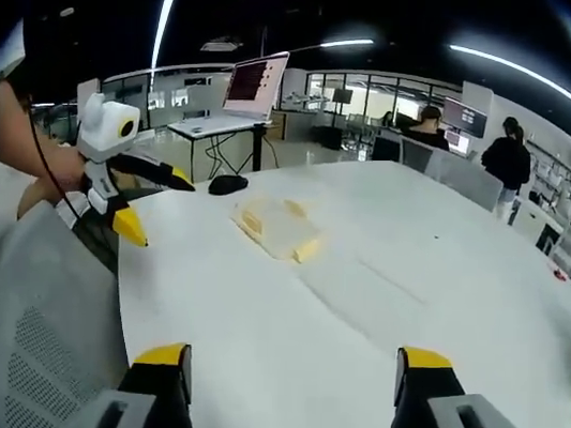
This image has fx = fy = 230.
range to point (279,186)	58.7 centimeters
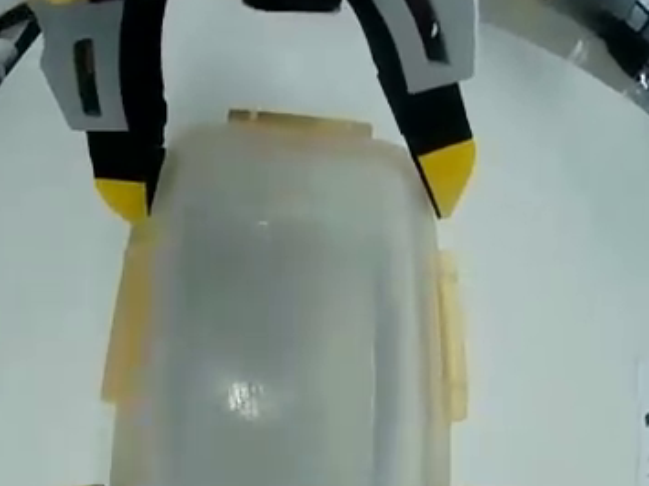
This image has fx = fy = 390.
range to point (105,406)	15.3 centimeters
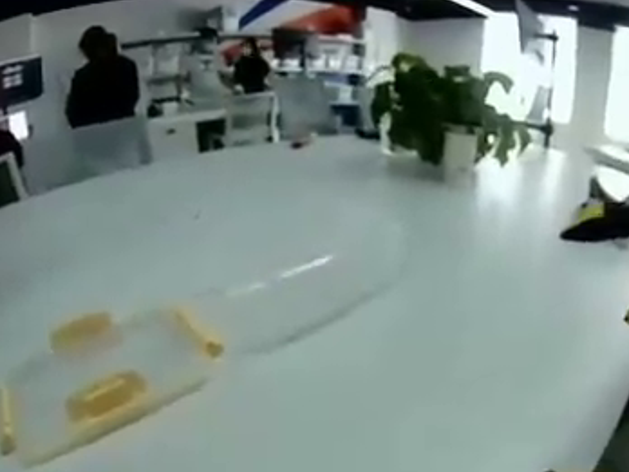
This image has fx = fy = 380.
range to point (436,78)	79.1 centimeters
